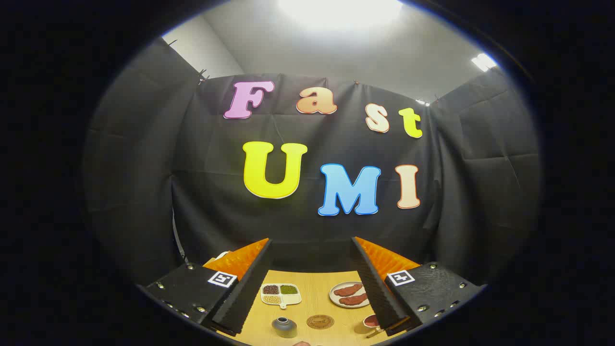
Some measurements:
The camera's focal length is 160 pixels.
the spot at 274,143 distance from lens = 73.9 centimeters
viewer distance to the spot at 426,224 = 80.4 centimeters
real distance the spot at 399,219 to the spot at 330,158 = 57.4 centimeters
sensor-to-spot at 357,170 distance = 78.5 centimeters
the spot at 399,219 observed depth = 78.4 centimeters
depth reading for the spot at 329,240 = 72.7 centimeters
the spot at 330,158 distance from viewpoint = 77.2 centimeters
